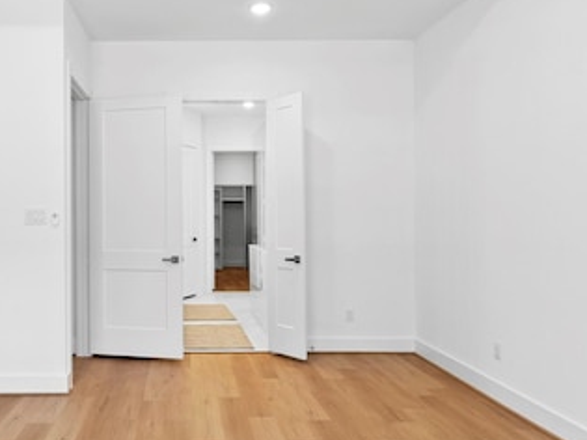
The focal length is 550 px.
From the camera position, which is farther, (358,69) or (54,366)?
(358,69)

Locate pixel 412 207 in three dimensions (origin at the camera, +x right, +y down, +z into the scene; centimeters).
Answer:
(104, -11, 532)

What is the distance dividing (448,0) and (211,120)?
5.28 metres

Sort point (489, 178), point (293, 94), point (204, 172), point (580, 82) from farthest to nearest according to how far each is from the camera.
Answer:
point (204, 172) → point (293, 94) → point (489, 178) → point (580, 82)

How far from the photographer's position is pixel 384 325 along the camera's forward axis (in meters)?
5.25

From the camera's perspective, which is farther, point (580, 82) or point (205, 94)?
point (205, 94)

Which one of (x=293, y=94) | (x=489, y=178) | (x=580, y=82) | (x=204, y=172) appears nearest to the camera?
(x=580, y=82)

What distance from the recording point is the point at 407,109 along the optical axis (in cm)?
533

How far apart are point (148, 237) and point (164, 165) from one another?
25.7 inches

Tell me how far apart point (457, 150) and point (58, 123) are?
301 cm

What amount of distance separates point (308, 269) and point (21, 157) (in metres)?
2.73

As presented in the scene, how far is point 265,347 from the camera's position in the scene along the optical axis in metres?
5.20

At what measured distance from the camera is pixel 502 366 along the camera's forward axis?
3933 mm

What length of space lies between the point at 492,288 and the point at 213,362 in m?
2.21

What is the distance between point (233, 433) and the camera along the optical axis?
311 centimetres

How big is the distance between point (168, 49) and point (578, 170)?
3.40 m

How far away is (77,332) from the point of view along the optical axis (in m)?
4.58

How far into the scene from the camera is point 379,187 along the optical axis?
528cm

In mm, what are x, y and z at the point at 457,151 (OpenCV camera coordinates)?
(1211, -524, 4530)

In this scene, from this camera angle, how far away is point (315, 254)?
517 centimetres

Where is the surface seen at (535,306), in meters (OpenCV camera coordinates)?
(1.40, 0.52, 3.60)

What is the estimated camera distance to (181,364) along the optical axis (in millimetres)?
4491

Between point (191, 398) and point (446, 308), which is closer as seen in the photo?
point (191, 398)
